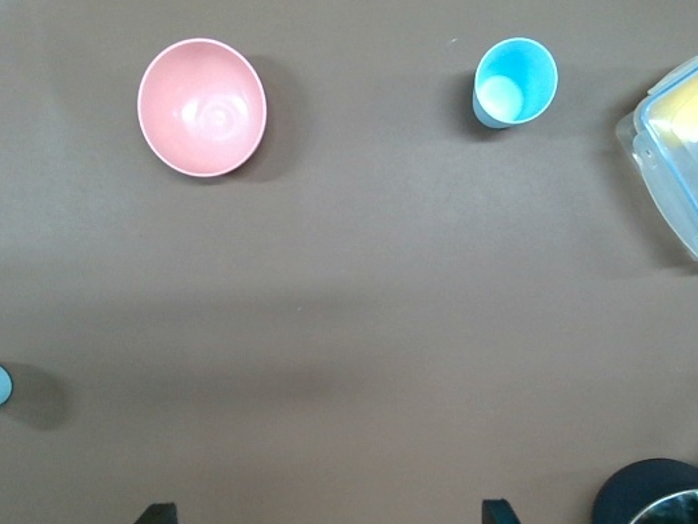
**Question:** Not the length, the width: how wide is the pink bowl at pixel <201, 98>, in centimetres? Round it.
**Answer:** 13 centimetres.

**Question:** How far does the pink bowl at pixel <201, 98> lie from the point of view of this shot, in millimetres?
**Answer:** 558 millimetres.

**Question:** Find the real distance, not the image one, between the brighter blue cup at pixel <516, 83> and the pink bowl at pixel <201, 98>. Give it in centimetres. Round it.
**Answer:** 34 centimetres.

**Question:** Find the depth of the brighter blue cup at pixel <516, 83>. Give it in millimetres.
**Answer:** 543 millimetres.

